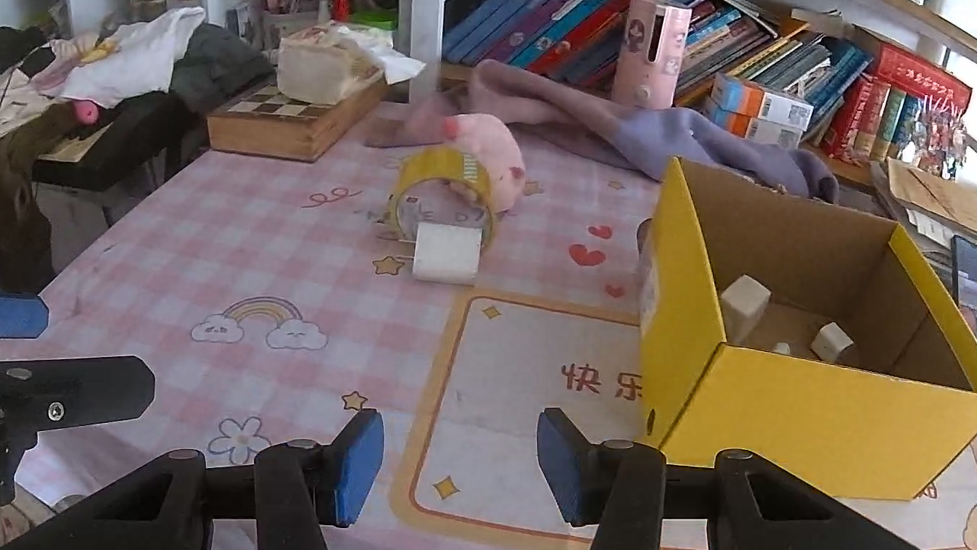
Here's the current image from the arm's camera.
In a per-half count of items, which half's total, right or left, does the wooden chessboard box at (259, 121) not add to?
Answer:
right
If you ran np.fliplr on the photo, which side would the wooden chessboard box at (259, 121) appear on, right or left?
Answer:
right
